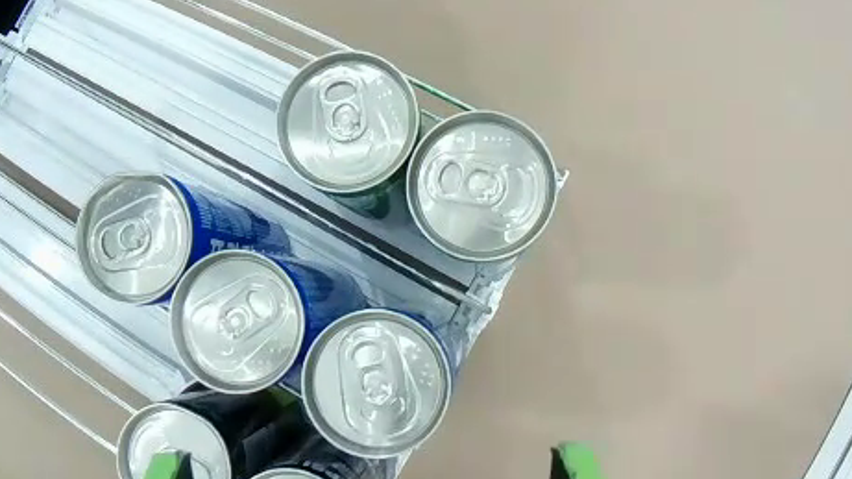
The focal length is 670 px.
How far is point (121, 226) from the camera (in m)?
0.24
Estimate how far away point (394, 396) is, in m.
0.22
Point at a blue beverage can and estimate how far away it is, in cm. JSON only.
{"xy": [250, 311], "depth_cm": 23.4}
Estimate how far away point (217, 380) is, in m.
0.24
